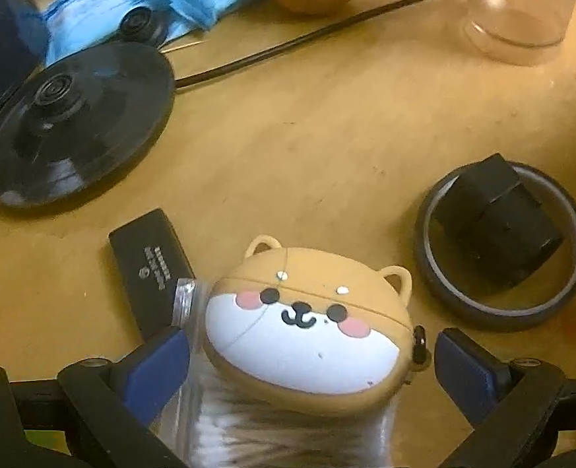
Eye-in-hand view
Query: Going by depth from the camera, is the round wooden table at pixel 383,113 the nearer one relative to the spot at 522,221?
(A) No
(B) Yes
Result: (A)
Query: In terms of depth, which comes first from the camera: the spot at 429,458 or the spot at 125,118?
(A) the spot at 429,458
(B) the spot at 125,118
Result: (A)
Query: Could you estimate how much farther the spot at 34,55 is from the camera than the spot at 63,346?
(A) 9.2 inches
(B) 13.0 inches
(C) 4.6 inches
(D) 6.6 inches
Result: (C)
Query: Distance of the spot at 410,257 from the lens?
(A) 5.5 inches
(B) 13.7 inches
(C) 3.5 inches
(D) 8.7 inches
Result: (D)
Query: How far is it from the round wooden table at pixel 383,113 over to the spot at 63,346?
(A) 8.5 inches
(B) 3.9 inches
(C) 0.8 inches
(D) 1.8 inches
Result: (A)
Query: How much distance lies between the spot at 125,118 and the spot at 429,458, point to point?
(A) 5.3 inches
(B) 9.6 inches
Result: (B)
